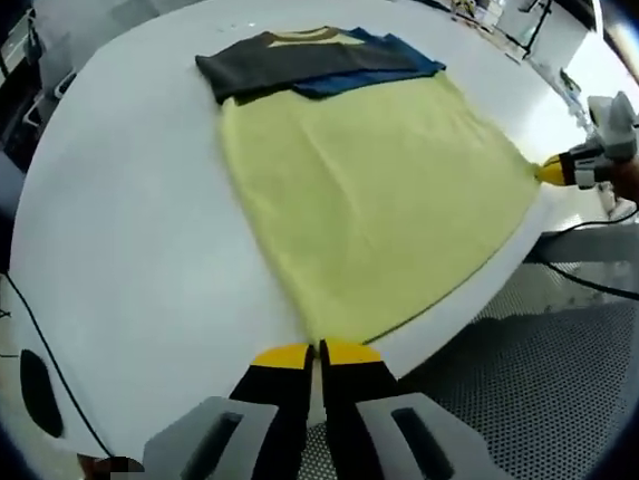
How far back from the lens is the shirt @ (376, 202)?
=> 177 millimetres.
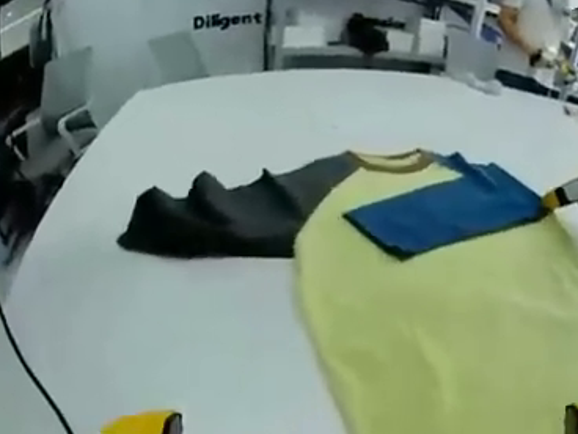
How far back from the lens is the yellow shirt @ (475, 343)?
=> 209 millimetres.
